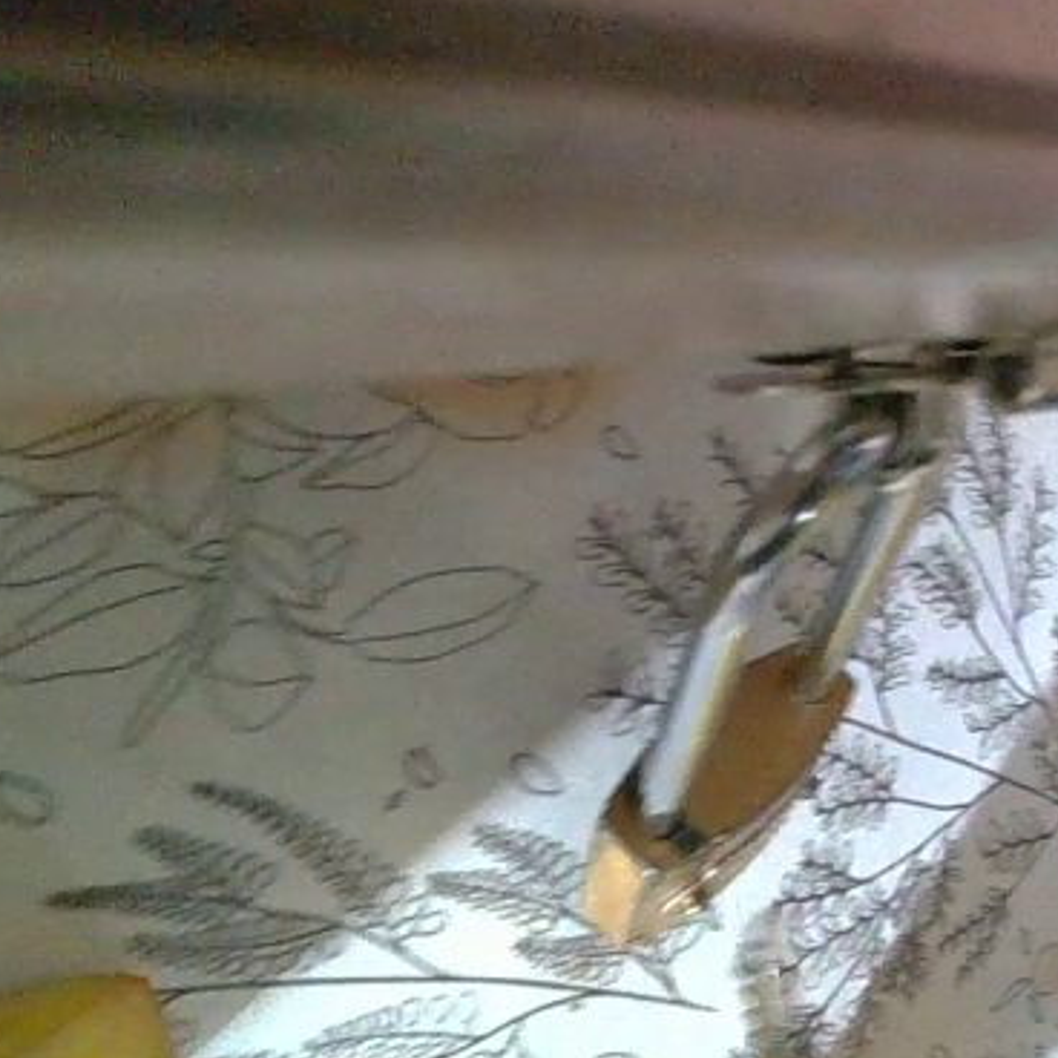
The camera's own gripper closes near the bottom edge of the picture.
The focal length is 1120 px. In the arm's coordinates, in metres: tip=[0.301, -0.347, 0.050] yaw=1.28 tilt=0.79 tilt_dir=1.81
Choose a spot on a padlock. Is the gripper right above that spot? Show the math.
Padlock: pixel (705, 794)
Where the gripper would land: (514, 918)
Gap right in the picture ≈ 0.005 m
Gap up in the picture ≈ 0.017 m
Picture right, in the arm's axes = (cos(yaw), sin(yaw)) = (cos(1.28), sin(1.28)) = (0.287, 0.958)
Picture up, in the arm's axes = (-sin(yaw), cos(yaw)) = (-0.958, 0.287)
Move = gap right × picture right + gap up × picture up = 0.005 × (0.287, 0.958) + 0.017 × (-0.958, 0.287) = (-0.015, 0.010) m
New position = tip + move = (0.301, -0.347) + (-0.015, 0.010) = (0.286, -0.337) m
Distance to move = √((-0.015)² + 0.010²) = 0.018 m
Lined up (within 0.02 m)? 0.018 < 0.02, so yes
